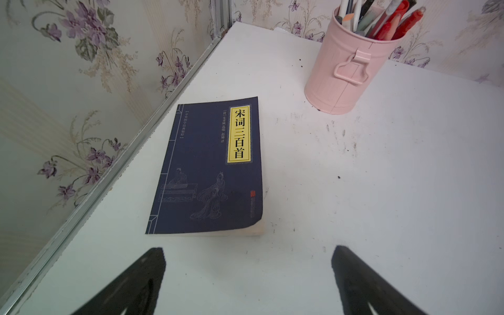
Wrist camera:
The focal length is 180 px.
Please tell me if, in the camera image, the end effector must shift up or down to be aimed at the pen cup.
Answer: up
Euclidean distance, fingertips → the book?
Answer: approx. 5.8 inches
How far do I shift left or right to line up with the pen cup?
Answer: right 4.9 inches
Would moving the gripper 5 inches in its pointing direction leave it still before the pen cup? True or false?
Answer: true
